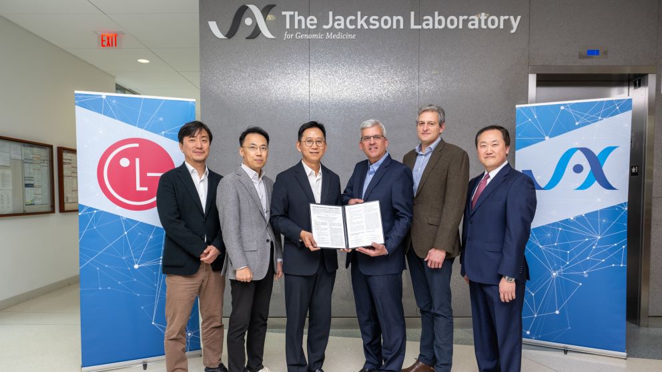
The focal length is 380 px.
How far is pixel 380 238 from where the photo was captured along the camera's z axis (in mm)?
2455

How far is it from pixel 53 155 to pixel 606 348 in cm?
720

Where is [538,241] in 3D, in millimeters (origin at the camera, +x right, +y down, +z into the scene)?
(1871, 497, 3430)

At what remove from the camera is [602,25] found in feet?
13.0

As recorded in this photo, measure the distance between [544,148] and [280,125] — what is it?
8.29ft

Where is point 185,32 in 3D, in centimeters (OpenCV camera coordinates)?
(-192, -203, 500)

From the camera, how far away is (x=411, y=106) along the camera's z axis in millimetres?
4020

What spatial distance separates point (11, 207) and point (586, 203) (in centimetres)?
650

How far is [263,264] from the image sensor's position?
2.57 metres

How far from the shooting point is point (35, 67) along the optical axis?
5.34 metres

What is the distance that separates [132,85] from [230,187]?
21.4ft

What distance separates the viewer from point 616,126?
3.19 meters

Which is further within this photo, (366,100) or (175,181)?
(366,100)

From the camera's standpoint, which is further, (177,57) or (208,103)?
(177,57)

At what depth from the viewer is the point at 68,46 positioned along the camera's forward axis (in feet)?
18.7

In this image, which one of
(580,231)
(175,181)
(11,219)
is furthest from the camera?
(11,219)

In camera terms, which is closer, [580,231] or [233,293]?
[233,293]

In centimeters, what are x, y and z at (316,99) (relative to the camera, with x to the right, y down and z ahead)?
(-15, -93, 404)

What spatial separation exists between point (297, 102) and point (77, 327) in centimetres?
334

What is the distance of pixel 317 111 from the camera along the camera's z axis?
13.3ft

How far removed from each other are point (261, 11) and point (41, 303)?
4.60m

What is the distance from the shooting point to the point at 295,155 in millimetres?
4043

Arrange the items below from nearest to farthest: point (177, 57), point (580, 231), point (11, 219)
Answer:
point (580, 231), point (11, 219), point (177, 57)
